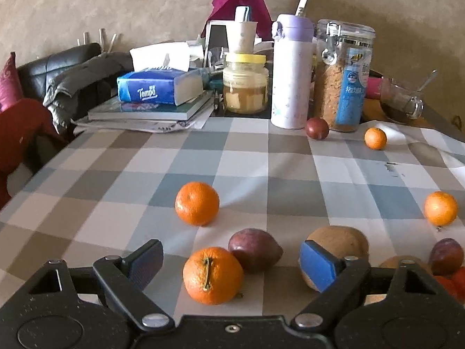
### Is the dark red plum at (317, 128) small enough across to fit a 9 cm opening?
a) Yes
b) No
a

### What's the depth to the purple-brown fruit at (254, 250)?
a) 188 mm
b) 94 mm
a

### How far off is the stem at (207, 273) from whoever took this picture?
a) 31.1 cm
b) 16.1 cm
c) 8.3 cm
b

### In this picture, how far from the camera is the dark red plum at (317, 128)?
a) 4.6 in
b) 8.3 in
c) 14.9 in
c

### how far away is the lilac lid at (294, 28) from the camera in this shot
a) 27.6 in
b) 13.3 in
b

